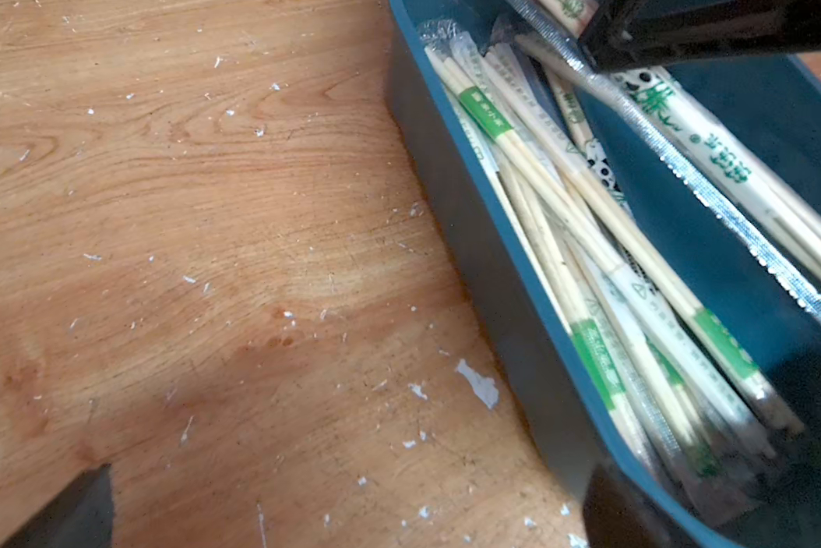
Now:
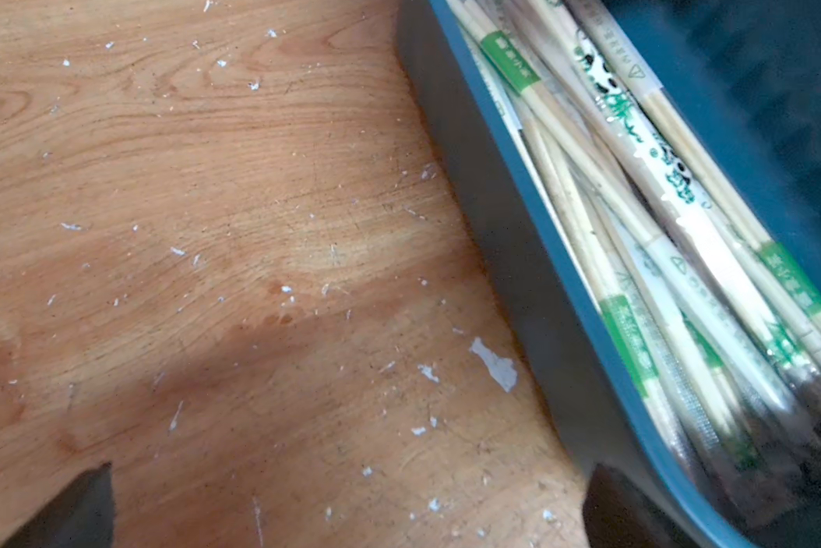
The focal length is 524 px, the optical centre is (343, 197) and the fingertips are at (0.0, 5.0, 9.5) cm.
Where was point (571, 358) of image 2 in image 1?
[545, 374]
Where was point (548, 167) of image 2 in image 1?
[522, 205]
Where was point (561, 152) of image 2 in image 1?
[533, 192]
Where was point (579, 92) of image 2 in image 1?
[548, 140]
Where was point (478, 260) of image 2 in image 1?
[462, 289]
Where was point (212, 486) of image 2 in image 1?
[219, 494]
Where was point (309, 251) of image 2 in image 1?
[309, 280]
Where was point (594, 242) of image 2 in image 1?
[565, 271]
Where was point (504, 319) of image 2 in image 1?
[486, 342]
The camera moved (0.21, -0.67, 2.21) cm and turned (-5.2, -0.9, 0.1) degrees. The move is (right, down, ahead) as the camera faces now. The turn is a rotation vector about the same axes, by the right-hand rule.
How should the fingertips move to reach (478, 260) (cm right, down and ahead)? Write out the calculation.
Same point in image 1: (462, 289)
Lens distortion: small, but non-square pixels can throw off triangulation
Estimated depth ≈ 20.0 cm
Right of the camera = (x − centre x) × depth / focal length = (478 − 343) × 20.0 / 524 = 5.2 cm
Down from the camera = (y − centre y) × depth / focal length = (260 − 197) × 20.0 / 524 = 2.4 cm
From the fingertips = (right, down, depth) − fingertips = (5.2, 2.4, 20.0) − (0.0, 5.0, 9.5) = (5.2, -2.6, 10.5) cm
Would closing now pinch that exact spot? no
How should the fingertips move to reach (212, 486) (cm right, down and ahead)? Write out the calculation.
Same point in image 1: (219, 494)
Lens distortion: small
Corrected for the turn = (219, 494) rotated by (5.2, 0.9, -0.1) degrees = (233, 433)
Shift in y = 433 − 486 = -53 px
Pixels from centre = 433 − 197 = 236 px
Depth = (focal length × move down − pixels from centre × move ahead) / shift = (524 × (-0.67) − 236 × 2.21) / (-53) = (-351.08 − 521.56) / (-53) = -872.64 / (-53) = 16.5 cm
Right of the camera ≈ -4.1 cm
Down from the camera ≈ 8.5 cm
From the fingertips = (right, down, depth) − fingertips = (-4.1, 8.5, 16.5) − (0.0, 5.0, 9.5) = (-4.1, 3.5, 7.0) cm
Would closing now pinch that exact spot? no
